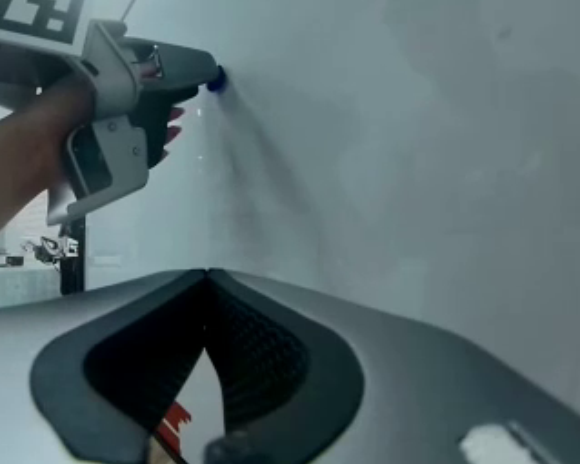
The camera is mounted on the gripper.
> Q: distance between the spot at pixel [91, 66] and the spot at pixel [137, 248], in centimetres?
34.9 centimetres
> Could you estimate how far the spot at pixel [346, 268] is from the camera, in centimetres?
18.6 centimetres
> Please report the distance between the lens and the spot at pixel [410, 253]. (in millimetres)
160 millimetres
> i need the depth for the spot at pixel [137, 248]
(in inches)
15.8 inches
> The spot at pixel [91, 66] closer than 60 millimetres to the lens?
nope
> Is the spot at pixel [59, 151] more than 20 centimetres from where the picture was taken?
nope
